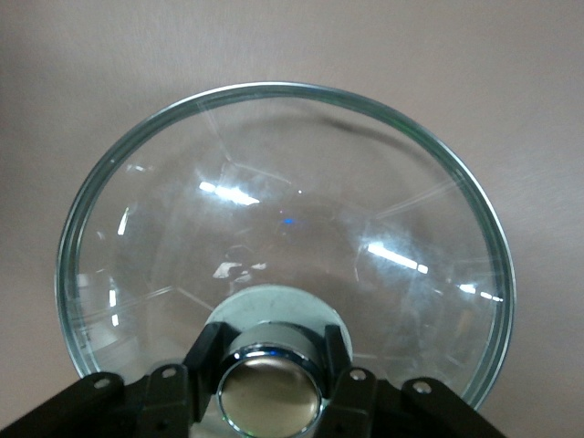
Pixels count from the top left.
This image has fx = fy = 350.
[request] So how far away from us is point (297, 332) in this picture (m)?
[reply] 0.156 meters
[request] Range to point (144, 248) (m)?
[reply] 0.245 meters
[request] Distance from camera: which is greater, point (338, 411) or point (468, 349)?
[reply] Point (468, 349)
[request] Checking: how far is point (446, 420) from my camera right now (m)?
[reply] 0.094 meters
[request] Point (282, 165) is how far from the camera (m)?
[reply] 0.229 meters
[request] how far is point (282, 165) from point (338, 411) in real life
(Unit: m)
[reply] 0.163 meters
